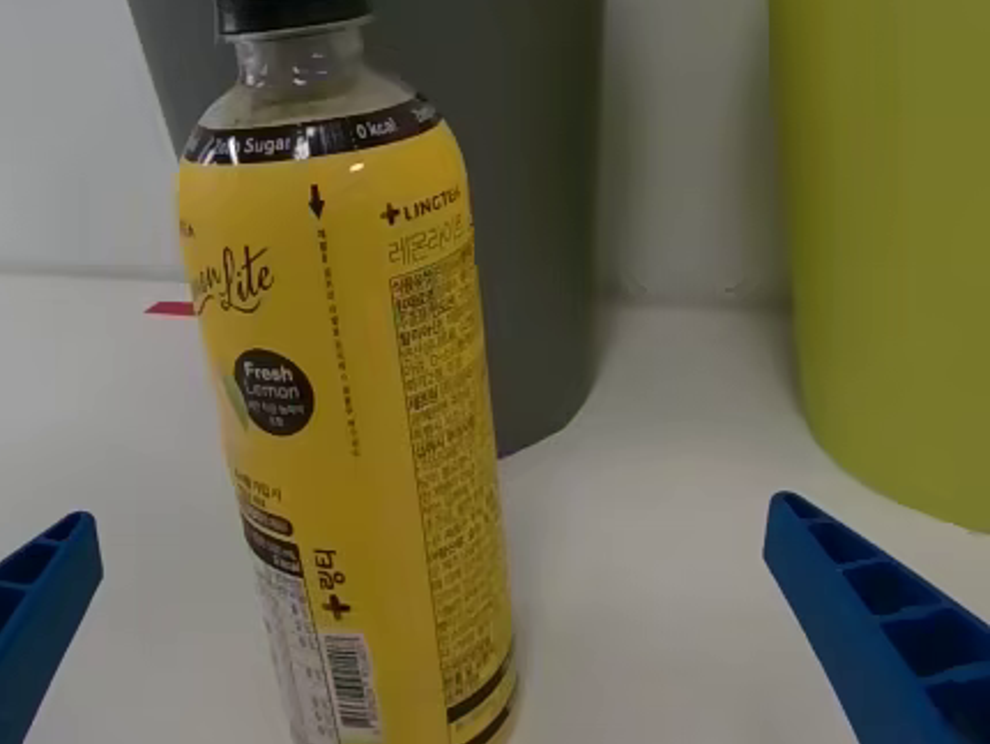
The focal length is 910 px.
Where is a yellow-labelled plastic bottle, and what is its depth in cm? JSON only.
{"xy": [346, 404], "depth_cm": 18.0}
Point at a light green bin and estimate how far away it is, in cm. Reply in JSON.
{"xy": [887, 130], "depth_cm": 26.1}
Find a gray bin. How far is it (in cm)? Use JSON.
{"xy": [509, 107], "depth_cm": 31.1}
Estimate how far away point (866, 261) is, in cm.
28.5
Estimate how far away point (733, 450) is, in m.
0.350
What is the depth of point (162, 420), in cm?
42.4
